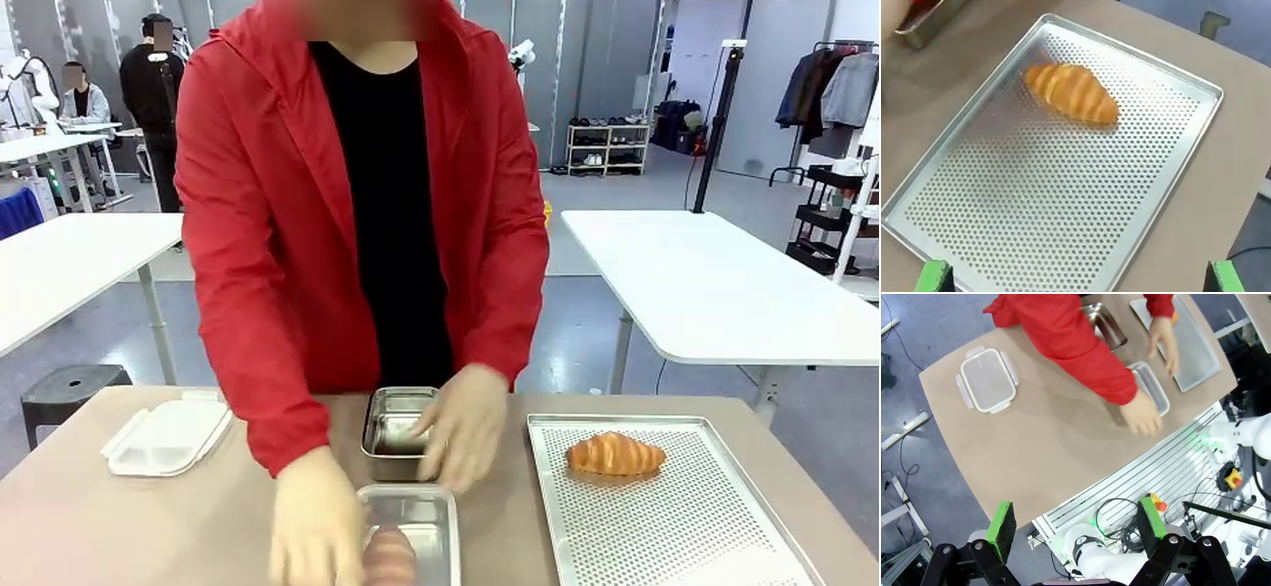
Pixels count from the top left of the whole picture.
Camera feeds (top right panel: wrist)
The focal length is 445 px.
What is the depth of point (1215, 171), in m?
0.553
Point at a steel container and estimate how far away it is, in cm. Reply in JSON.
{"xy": [936, 8], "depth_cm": 65.5}
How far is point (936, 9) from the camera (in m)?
0.660
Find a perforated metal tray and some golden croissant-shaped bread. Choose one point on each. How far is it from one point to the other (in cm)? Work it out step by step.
Perforated metal tray: pixel (1041, 222), depth ≈ 53.9 cm
Golden croissant-shaped bread: pixel (1071, 92), depth ≈ 57.4 cm
Gap across the image ≈ 16.7 cm
Depth gap = 57.4 - 53.9 = 3.5 cm
Distance = √(gap across the image² + depth gap²) = √(16.7² + 3.5²) = 17.1 cm
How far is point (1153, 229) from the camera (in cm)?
52.4
